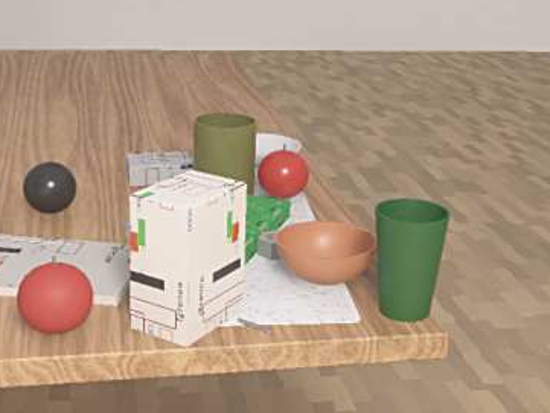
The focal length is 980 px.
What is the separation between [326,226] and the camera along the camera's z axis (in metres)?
1.134

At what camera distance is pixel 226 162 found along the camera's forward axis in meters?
1.305

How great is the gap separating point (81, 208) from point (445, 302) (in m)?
1.429

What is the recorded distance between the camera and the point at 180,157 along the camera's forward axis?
140.3cm

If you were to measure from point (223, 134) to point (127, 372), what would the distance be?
448 mm

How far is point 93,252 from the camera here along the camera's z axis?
1.113 metres

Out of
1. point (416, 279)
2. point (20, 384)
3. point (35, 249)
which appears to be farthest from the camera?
point (35, 249)

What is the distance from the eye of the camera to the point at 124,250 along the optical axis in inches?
44.12

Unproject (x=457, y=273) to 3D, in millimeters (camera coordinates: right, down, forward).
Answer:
(501, 184, 2690)

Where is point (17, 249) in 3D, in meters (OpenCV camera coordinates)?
(-0.290, 0.048, 1.114)

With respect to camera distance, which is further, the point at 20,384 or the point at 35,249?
the point at 35,249

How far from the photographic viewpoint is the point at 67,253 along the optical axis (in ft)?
3.630

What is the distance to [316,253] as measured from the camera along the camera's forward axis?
1.129 meters

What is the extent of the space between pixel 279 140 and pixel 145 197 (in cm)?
64.4

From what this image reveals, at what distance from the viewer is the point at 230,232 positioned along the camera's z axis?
955 millimetres

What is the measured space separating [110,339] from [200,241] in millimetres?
132
